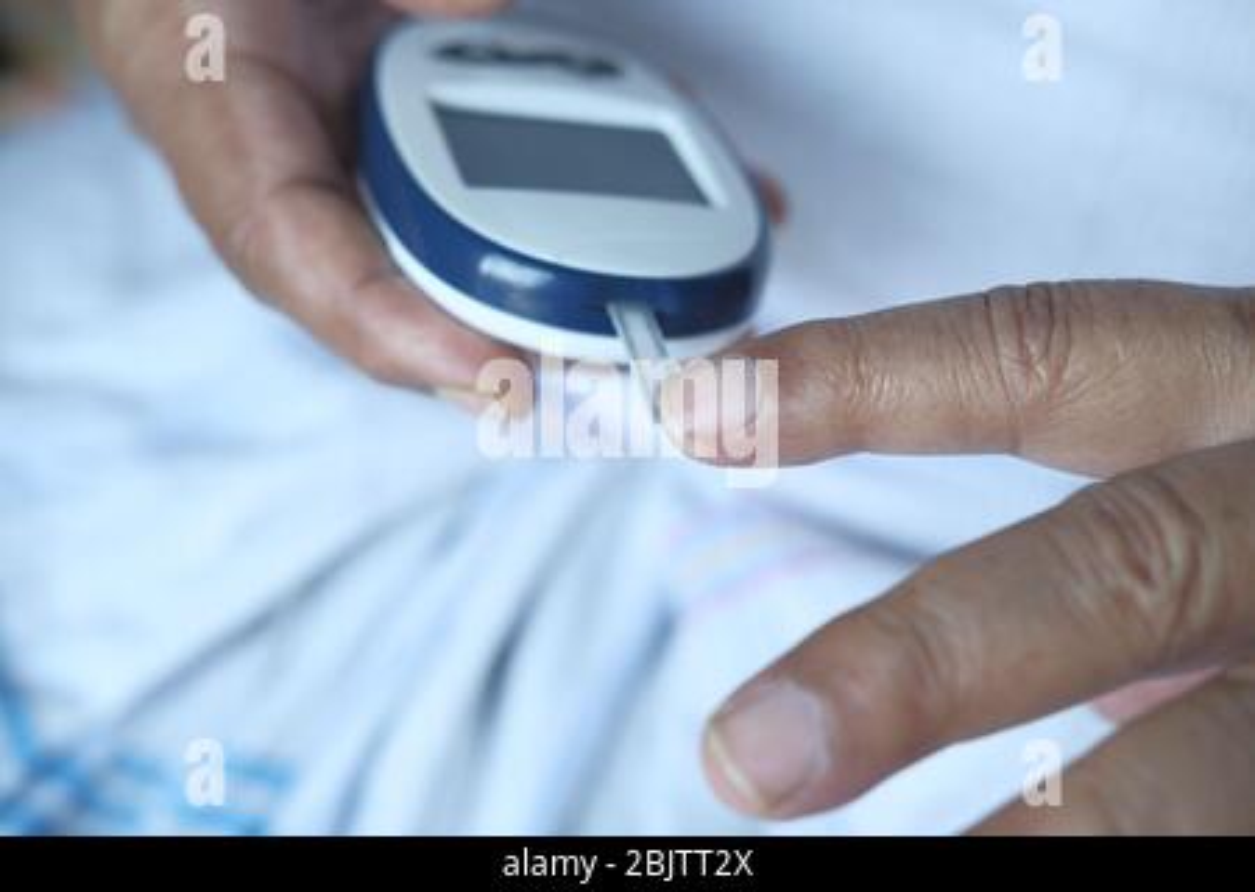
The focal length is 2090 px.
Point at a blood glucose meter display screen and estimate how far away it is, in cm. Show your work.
Location: (564, 157)
Edges: (444, 135), (695, 182)
Size in the image = sqrt((695 - 444)^2 + (182 - 135)^2) = 255 px
Real size ≈ 3.8 cm
Distance from the camera = focal length * real size / size in the image = 2090 * 3.8 / 255 = 31.1 cm
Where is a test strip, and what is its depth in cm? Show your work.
Location: (642, 347)
Edges: (628, 302), (659, 419)
Size in the image = sqrt((659 - 628)^2 + (419 - 302)^2) = 121 px
Real size ≈ 1.6 cm
Distance from the camera = focal length * real size / size in the image = 2090 * 1.6 / 121 = 27.6 cm
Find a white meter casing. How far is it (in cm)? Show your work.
Location: (556, 190)
Edges: (366, 85), (757, 299)
Size in the image = sqrt((757 - 366)^2 + (299 - 85)^2) = 446 px
Real size ≈ 6.3 cm
Distance from the camera = focal length * real size / size in the image = 2090 * 6.3 / 446 = 29.5 cm
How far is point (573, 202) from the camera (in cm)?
29.2
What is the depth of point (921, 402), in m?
0.249
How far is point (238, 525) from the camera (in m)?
0.326
